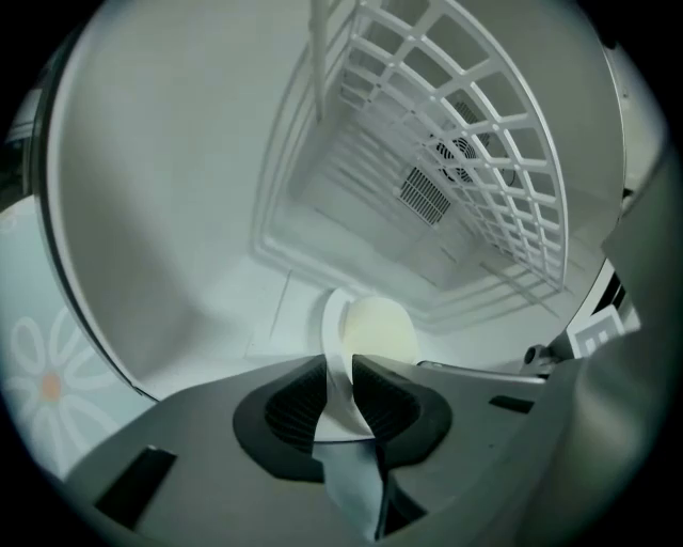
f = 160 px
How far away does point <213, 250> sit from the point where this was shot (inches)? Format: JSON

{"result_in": 3.3}

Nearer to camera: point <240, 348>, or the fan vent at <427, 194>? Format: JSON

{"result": "point <240, 348>"}

